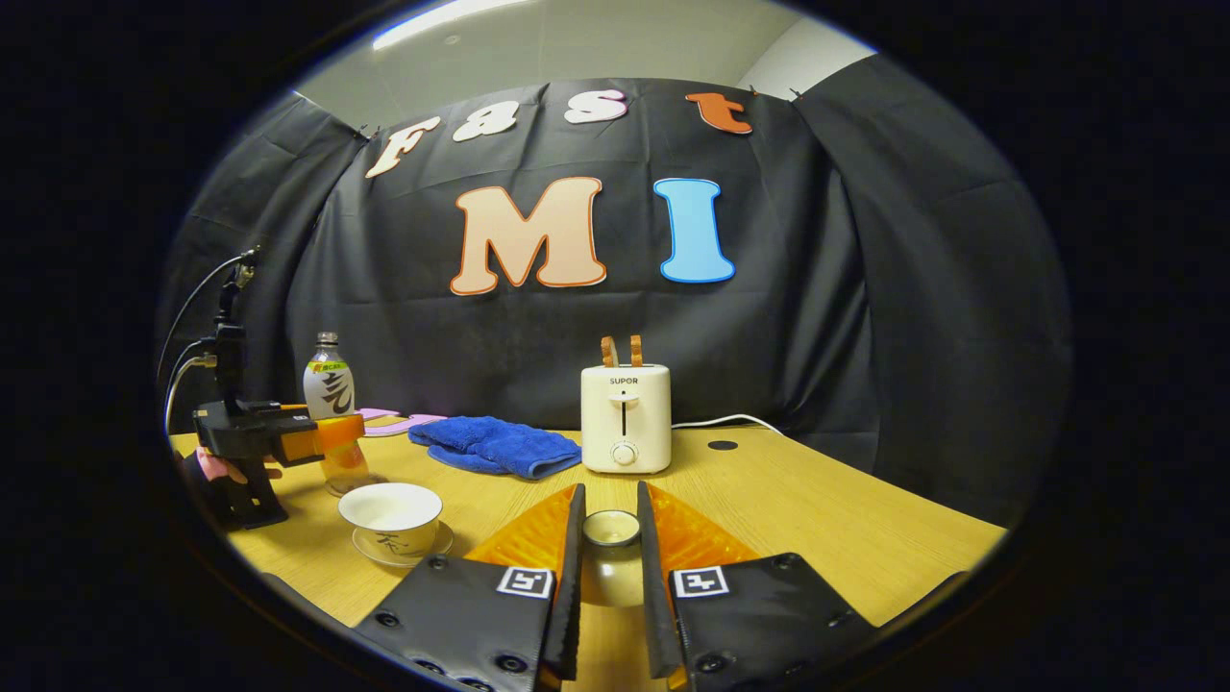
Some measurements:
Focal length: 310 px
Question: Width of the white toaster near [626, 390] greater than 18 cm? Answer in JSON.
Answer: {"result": false}

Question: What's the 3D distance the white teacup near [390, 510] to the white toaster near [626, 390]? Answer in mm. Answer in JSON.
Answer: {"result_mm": 318}

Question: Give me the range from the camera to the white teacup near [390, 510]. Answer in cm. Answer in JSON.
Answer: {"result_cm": 16.7}

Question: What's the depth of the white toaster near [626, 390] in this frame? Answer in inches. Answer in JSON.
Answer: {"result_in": 15.8}

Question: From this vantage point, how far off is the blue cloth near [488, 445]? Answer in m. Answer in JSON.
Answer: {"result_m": 0.456}

